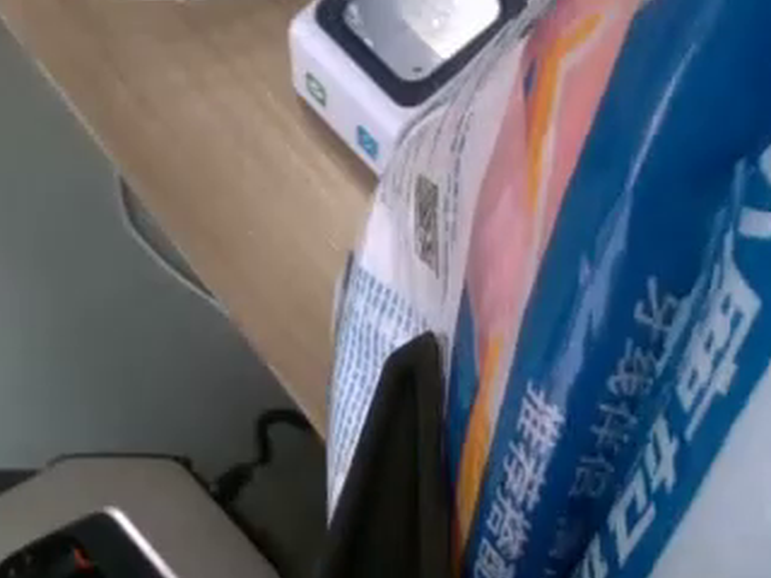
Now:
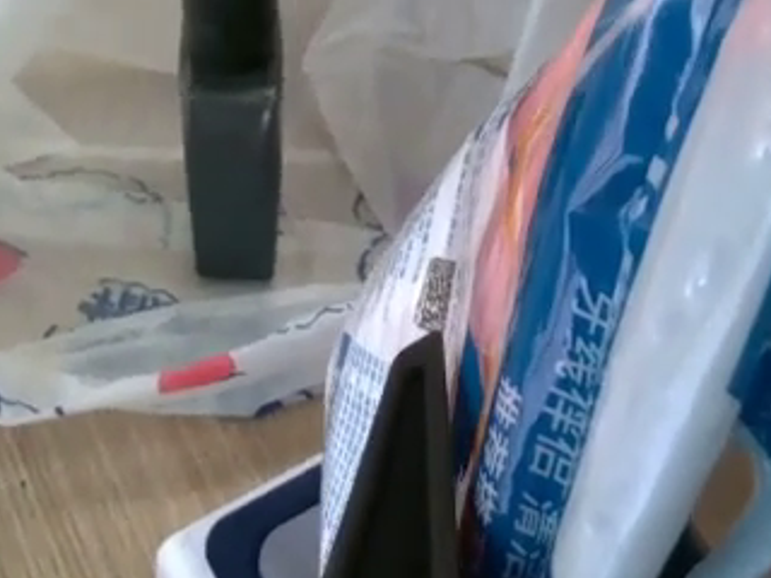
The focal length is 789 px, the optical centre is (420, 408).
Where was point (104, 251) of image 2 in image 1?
out of view
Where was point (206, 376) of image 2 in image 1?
out of view
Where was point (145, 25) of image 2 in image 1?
out of view
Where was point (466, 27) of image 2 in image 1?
out of view
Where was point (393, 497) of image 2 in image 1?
on the gripper
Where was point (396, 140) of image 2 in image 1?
out of view
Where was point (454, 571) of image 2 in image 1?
on the gripper
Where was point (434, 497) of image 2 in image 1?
on the gripper
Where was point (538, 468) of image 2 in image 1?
on the gripper
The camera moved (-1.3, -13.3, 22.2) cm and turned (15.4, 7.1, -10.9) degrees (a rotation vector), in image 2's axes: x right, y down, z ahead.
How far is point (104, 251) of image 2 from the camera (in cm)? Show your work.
Match in image 1: out of view, so can't triangulate
Depth by eye ≈ 34.3 cm
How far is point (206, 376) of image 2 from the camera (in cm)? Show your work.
Match in image 1: out of view, so can't triangulate
Depth by eye ≈ 27.6 cm
